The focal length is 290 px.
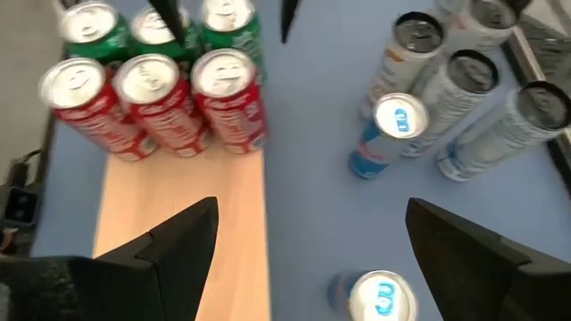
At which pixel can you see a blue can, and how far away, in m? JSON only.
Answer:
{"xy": [379, 299], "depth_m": 0.230}

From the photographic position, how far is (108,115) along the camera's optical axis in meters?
0.268

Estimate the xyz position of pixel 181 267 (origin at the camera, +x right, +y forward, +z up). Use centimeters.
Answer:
(-2.8, 7.4, -2.8)

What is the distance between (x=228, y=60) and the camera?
0.882 feet

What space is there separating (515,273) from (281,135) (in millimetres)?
379

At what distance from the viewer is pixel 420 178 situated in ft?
1.327

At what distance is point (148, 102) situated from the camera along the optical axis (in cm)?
25.0

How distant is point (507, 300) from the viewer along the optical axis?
0.063 m

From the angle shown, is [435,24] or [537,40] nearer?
[435,24]

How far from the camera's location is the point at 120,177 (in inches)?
13.81

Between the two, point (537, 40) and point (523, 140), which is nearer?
point (523, 140)

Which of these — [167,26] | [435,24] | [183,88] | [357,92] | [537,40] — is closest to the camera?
[167,26]

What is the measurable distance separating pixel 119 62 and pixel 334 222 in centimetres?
31.1

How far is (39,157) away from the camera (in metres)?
0.405

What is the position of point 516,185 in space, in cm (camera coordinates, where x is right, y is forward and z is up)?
(31.8, 40.0, -3.4)

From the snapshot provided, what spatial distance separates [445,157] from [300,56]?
10.79 inches

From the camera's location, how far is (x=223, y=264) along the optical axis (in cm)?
31.9

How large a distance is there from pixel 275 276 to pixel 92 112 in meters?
0.266
